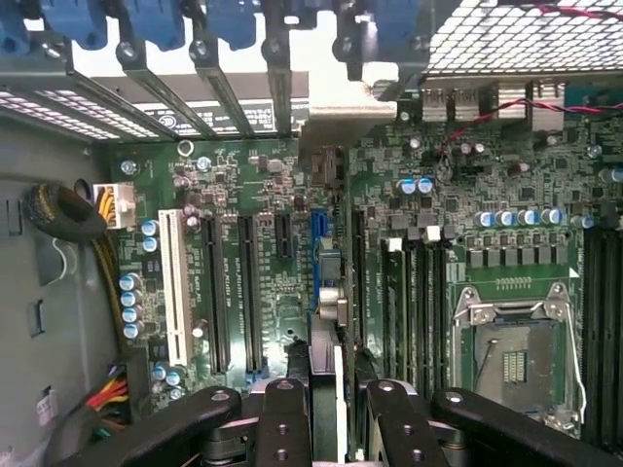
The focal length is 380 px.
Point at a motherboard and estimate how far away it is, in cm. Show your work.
Pixel: (458, 233)
Opposite edges: (121, 280), (583, 275)
Apparent size = √((583 - 121)² + (280 - 275)²) = 462 px
Actual size ≈ 27.2 cm
Distance from the camera = focal length · actual size / apparent size = 380 · 27.2 / 462 = 22.4 cm
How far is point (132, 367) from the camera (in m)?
0.206
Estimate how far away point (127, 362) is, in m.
0.201
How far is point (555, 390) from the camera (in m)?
0.234
